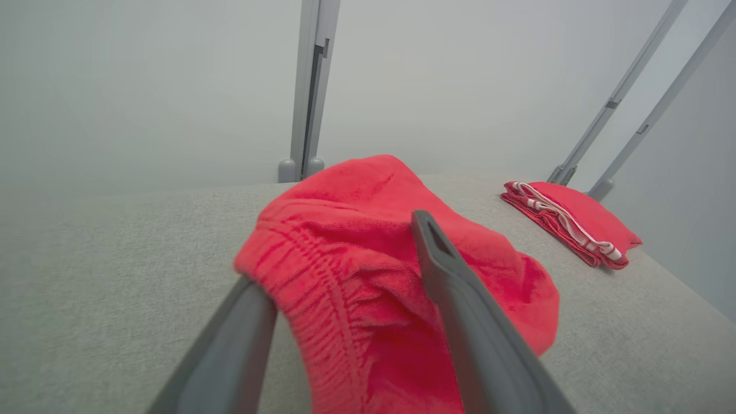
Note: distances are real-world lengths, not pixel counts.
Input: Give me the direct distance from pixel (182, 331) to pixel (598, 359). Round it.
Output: Approximately 36 cm
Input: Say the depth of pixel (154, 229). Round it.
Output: Approximately 26 cm
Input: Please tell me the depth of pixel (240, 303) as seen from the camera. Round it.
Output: Approximately 7 cm
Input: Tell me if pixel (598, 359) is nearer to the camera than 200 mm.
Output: No
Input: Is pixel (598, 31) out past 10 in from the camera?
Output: Yes
